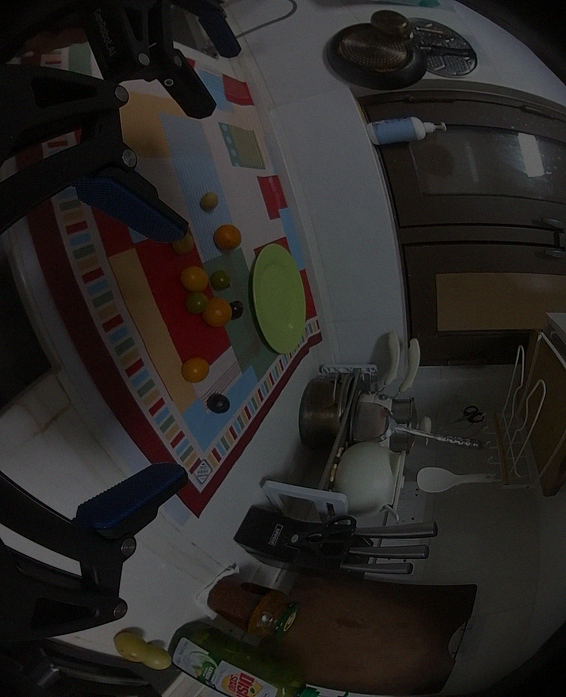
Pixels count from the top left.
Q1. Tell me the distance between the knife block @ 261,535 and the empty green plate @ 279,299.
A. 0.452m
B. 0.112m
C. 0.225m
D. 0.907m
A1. A

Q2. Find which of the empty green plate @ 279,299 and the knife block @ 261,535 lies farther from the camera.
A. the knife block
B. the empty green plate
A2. B

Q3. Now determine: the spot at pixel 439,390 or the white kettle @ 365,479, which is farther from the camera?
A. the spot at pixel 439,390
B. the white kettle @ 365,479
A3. A

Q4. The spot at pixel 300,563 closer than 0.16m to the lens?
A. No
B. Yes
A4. A

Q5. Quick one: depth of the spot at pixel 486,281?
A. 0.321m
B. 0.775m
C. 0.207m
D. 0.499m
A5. D

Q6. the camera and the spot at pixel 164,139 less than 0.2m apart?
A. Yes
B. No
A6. B

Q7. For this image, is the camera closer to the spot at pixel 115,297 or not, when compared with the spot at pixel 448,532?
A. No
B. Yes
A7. B

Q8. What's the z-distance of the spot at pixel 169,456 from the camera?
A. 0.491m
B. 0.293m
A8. B

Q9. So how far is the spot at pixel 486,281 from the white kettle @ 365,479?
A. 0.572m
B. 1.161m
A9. A

